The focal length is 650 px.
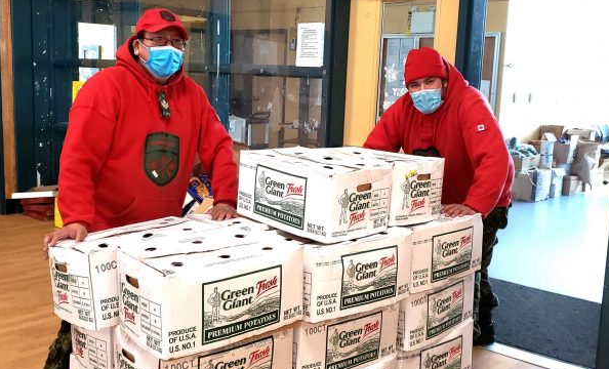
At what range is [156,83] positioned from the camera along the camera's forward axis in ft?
7.98

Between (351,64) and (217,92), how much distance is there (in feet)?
3.78

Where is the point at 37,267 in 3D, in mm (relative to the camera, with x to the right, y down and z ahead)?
(-1882, 582, 4545)

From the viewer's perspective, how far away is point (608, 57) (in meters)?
8.92

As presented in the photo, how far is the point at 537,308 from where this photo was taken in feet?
13.6

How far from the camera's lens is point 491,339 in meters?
3.53

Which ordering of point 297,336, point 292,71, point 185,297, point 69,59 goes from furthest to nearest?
point 69,59 > point 292,71 > point 297,336 > point 185,297

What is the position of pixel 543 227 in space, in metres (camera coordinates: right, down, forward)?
(2.43, 0.43, 6.54)

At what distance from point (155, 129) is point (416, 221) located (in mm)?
1009

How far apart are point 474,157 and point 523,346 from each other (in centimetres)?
137

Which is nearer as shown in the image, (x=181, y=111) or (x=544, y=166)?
(x=181, y=111)

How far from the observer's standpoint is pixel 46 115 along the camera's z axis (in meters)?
6.44

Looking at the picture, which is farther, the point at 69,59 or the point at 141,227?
the point at 69,59

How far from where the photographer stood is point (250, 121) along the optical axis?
15.2ft

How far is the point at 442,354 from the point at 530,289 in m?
2.55

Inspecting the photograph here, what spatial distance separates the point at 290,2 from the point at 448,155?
190 centimetres

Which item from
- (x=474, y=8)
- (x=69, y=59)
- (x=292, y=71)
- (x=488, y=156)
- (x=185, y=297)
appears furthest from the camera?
(x=69, y=59)

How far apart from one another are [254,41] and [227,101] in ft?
1.64

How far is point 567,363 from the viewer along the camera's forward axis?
3305mm

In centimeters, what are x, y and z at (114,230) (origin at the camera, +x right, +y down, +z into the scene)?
(-58, 14, 195)

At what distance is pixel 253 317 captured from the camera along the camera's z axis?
1.62 metres

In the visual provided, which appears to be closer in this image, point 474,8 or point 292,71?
point 474,8

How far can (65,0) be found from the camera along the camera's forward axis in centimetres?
630
